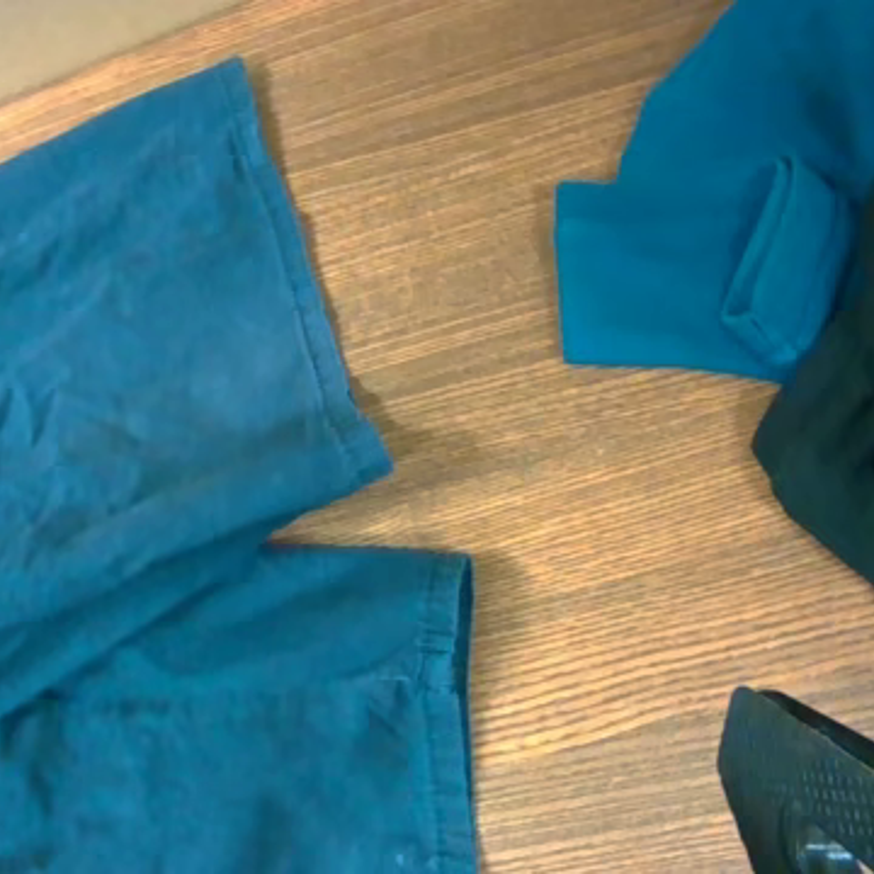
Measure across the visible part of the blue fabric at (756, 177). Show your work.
Actual size ≈ 9.7 cm
Edge pixels: (644, 109), (853, 237)
Apparent size = √((853 - 644)² + (237 - 109)²) = 245 px
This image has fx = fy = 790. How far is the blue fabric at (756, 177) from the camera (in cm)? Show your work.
Distance from the camera = focal length · actual size / apparent size = 790 · 9.7 / 245 = 31.3 cm
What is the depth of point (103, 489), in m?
0.320
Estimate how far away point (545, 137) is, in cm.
34.5
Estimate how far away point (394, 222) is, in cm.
35.0
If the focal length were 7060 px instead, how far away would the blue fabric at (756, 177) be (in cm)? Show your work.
Distance from the camera = focal length · actual size / apparent size = 7060 · 9.7 / 245 = 279.5 cm
